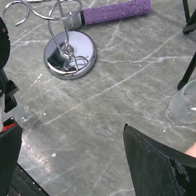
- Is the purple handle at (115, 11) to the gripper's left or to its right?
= right
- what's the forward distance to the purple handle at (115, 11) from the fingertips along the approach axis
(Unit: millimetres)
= 429
